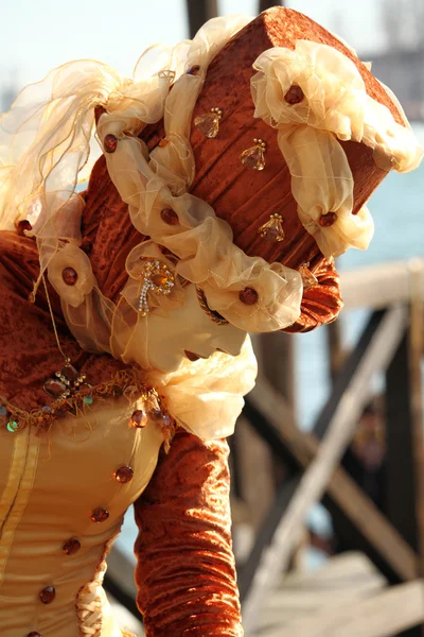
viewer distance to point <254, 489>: 193.3 inches.
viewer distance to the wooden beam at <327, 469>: 167.6 inches.
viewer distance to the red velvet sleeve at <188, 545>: 90.0 inches.
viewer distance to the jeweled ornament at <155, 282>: 83.6 inches.
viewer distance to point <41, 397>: 85.6 inches.
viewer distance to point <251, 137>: 81.1 inches.
